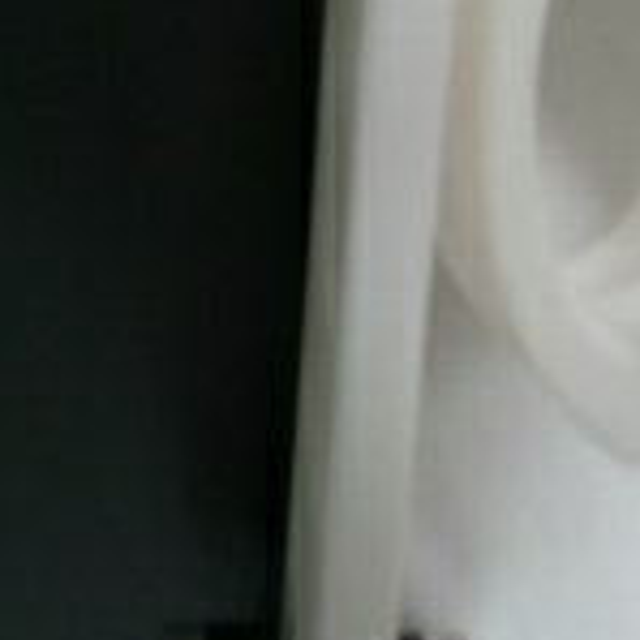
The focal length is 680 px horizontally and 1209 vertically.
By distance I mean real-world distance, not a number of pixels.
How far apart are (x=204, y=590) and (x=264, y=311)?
1.11 inches

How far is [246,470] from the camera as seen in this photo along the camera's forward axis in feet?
0.354

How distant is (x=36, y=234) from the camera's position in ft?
0.331

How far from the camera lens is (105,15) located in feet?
0.321

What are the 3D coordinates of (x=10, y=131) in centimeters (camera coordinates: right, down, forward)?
(-4.6, -1.6, 9.9)

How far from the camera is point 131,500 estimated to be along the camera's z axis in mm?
107

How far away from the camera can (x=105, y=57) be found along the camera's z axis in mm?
98

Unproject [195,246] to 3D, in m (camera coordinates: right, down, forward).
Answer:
(-0.019, -0.006, 0.103)

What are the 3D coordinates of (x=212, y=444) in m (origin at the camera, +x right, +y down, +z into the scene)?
(-0.017, 0.011, 0.107)

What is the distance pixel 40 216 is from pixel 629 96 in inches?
3.85

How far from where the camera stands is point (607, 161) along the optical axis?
120 millimetres

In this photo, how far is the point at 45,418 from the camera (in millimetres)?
104

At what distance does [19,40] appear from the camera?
0.320 feet

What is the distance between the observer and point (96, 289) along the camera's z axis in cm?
10.2

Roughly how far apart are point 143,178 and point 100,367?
0.72 inches

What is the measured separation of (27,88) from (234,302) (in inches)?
1.40

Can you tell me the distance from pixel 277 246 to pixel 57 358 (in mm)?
36

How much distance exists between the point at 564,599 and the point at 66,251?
0.333ft
